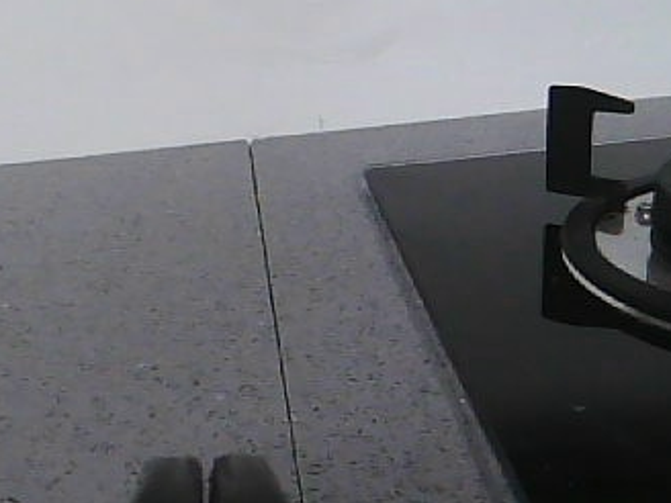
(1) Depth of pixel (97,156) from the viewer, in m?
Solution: Looks like 0.668 metres.
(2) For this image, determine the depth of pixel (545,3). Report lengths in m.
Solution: About 0.678 metres.
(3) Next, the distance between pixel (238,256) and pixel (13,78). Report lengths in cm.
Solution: About 24.5 centimetres, straight-line.
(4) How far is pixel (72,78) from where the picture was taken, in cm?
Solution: About 65.5 centimetres.
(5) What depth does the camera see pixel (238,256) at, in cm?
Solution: 50.5 centimetres, roughly.
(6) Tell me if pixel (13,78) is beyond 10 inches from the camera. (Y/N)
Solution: Y
